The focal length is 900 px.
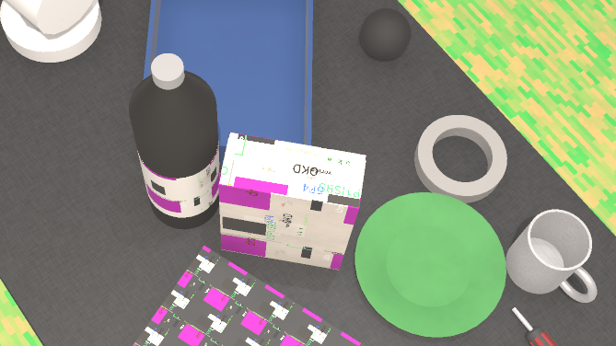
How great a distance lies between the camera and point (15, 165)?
1.114 meters

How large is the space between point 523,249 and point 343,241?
211 mm

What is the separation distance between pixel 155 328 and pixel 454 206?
392 mm

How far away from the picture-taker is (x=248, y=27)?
1.216m

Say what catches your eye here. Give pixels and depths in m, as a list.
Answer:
- box (288, 200): 0.914 m
- ball (385, 33): 1.158 m
- book (242, 340): 1.013 m

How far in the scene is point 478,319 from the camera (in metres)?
1.060

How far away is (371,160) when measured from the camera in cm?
115.1

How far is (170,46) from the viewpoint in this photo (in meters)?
1.195

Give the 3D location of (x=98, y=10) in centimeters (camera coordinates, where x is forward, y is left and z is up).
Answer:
(117.7, 27.6, 21.4)

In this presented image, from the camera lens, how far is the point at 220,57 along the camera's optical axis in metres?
1.194

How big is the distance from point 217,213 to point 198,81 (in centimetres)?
26.1

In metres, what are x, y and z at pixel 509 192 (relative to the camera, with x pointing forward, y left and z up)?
(1.147, -0.254, -0.025)

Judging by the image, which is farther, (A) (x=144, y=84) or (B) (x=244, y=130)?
(B) (x=244, y=130)

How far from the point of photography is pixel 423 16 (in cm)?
222.3

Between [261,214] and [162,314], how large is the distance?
0.173 meters

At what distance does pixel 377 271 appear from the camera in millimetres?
1082
